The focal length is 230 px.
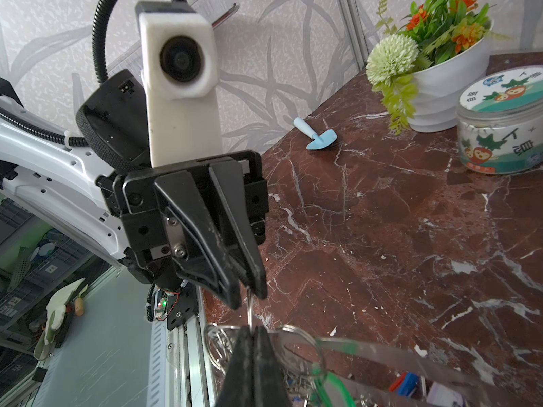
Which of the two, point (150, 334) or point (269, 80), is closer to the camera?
point (150, 334)

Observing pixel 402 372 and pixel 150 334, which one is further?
pixel 150 334

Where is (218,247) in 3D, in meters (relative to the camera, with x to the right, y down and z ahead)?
(-0.024, 0.018, 0.100)

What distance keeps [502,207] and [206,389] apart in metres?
0.440

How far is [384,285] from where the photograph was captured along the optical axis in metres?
0.301

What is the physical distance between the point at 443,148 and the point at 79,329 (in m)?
0.939

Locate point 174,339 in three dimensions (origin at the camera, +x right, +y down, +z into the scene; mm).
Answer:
(-179, 235, 404)

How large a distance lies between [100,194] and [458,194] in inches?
17.65

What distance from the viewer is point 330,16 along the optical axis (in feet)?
2.307

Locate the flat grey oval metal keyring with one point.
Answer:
(318, 351)

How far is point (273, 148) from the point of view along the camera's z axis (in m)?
0.705

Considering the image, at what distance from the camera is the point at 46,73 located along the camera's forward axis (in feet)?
1.646

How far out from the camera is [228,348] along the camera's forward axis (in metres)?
0.333

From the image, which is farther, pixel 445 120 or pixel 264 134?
pixel 264 134

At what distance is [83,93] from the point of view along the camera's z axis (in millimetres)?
546

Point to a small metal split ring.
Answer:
[250, 311]

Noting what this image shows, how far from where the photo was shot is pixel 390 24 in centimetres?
37.7

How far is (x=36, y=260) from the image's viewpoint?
171.6 centimetres

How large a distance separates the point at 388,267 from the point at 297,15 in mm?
688
